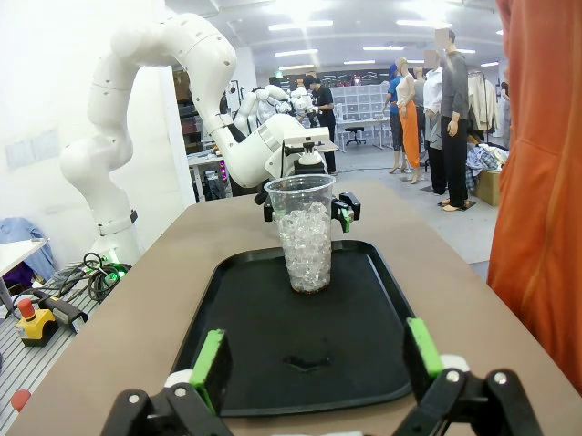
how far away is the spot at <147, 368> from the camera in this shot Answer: 12.4 in
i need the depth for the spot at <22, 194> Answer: 73.7 in
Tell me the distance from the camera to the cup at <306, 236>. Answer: 15.8 in
